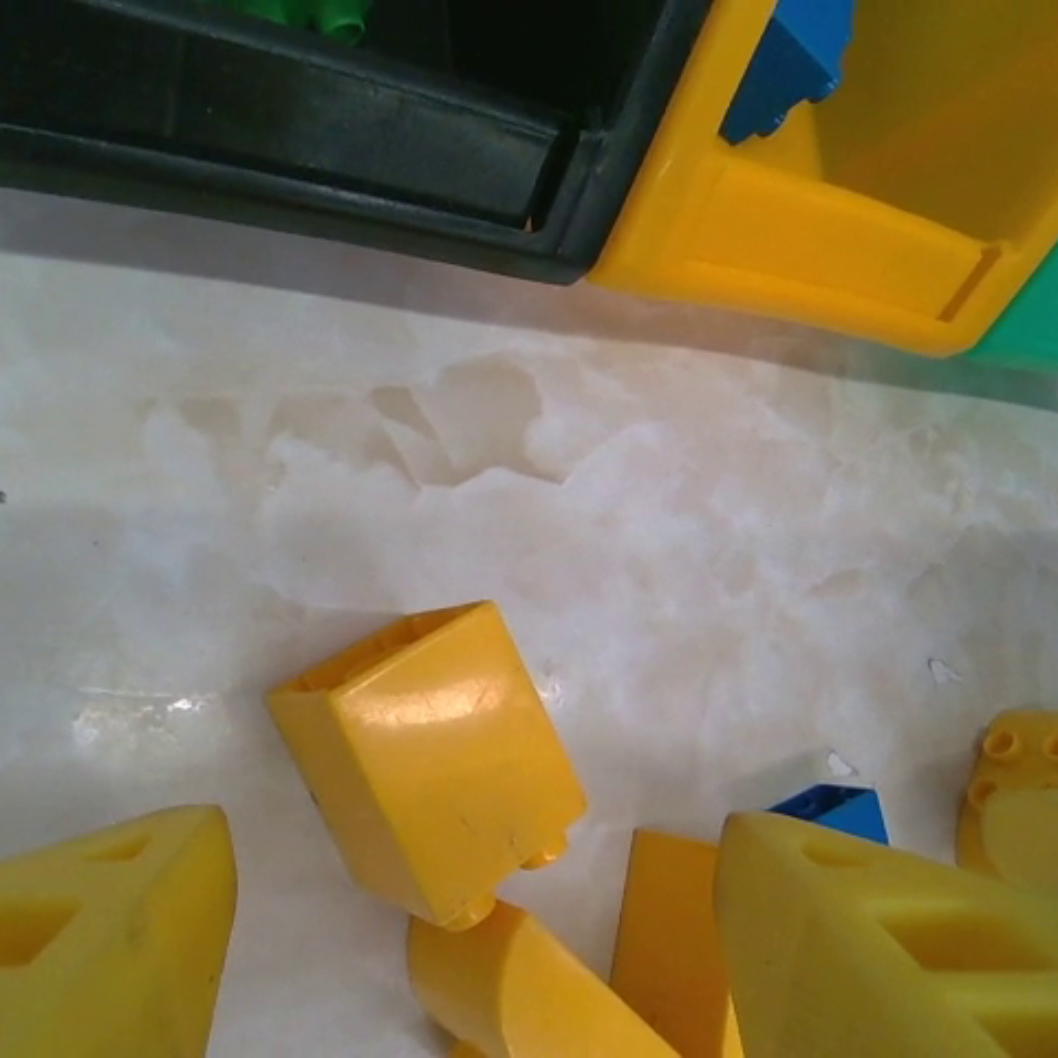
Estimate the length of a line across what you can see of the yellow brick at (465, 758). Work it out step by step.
True size ≈ 4.2 cm
Edges: (327, 827), (548, 717)
Size in the image = sqrt((548 - 327)^2 + (827 - 717)^2) = 247 px
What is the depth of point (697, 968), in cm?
15.7
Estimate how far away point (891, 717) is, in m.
0.229
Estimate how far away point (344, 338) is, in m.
0.168
